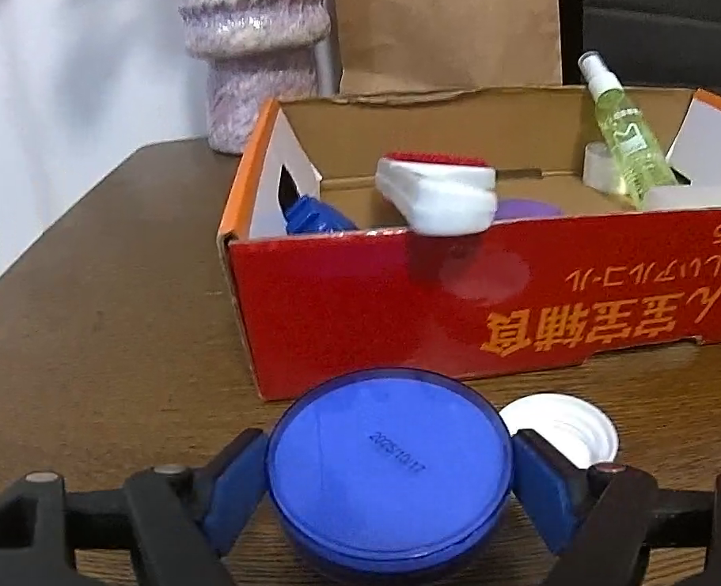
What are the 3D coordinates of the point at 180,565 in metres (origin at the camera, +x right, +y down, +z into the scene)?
(-0.024, 0.036, 0.070)

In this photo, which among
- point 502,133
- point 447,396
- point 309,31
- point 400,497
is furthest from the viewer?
point 309,31

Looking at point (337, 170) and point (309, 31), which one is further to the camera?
point (309, 31)

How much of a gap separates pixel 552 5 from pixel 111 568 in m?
0.524

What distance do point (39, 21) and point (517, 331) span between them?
64.0 cm

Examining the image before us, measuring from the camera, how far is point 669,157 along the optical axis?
421mm

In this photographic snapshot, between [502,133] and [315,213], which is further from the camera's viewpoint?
[502,133]

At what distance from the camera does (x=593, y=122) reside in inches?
15.91

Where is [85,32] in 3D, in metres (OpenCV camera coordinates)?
(-0.311, -0.290, 0.565)

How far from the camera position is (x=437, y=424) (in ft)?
0.496

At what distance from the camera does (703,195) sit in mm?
278

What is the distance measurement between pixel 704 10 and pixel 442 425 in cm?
48.4

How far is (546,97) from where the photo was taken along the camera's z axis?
1.293 ft

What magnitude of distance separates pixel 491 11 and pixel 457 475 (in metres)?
0.452

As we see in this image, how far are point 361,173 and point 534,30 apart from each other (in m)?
0.220

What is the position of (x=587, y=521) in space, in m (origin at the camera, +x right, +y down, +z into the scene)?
(0.035, 0.035, 0.081)

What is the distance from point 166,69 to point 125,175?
0.515ft

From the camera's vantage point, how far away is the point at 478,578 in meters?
0.153

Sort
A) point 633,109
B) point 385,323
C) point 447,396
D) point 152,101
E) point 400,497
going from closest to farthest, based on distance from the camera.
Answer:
point 400,497 → point 447,396 → point 385,323 → point 633,109 → point 152,101

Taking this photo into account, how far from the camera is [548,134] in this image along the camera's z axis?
0.409 meters

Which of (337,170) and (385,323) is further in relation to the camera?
(337,170)

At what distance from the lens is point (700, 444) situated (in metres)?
0.185

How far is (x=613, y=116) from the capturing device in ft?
1.169
